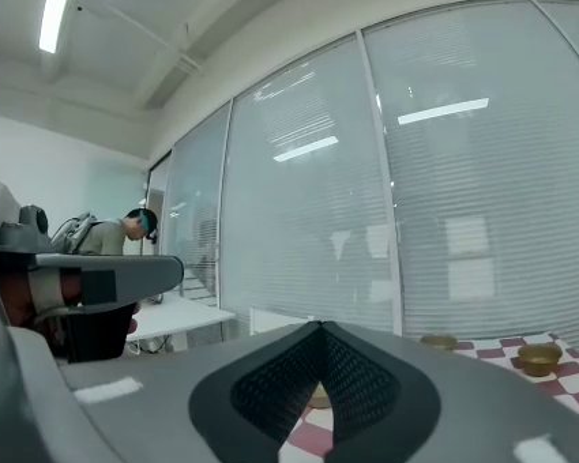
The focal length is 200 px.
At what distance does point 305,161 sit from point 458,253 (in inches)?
30.41

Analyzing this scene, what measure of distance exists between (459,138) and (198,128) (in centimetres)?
199.6

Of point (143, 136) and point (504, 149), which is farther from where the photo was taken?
point (143, 136)

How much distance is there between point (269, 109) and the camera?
118.2cm

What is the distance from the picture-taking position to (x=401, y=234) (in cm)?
68.0

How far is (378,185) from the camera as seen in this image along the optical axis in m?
0.743

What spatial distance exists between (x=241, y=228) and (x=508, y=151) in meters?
1.301

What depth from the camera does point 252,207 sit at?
116.3 centimetres

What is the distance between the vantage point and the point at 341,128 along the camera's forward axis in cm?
86.2

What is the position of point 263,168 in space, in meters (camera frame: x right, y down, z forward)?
(-0.151, -0.355, 1.141)

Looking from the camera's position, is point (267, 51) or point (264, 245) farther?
point (267, 51)

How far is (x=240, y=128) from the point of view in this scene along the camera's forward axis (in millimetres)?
1333

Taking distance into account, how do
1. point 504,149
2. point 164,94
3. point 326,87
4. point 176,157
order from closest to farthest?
point 504,149 < point 326,87 < point 176,157 < point 164,94

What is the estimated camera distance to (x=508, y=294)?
426 millimetres

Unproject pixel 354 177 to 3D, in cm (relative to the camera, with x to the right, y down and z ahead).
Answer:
(26.8, -22.6, 80.6)

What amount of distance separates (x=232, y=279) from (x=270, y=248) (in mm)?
357

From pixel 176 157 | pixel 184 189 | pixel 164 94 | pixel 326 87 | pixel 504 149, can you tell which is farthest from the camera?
pixel 164 94

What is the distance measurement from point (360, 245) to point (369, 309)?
0.839 feet

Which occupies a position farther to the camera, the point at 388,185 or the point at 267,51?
the point at 267,51

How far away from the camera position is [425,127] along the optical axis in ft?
2.072

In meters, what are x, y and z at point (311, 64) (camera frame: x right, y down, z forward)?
(0.094, -0.999, 1.023)

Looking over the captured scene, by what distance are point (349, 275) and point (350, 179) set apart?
1.324 ft

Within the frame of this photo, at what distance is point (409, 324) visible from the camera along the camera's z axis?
63.2 centimetres
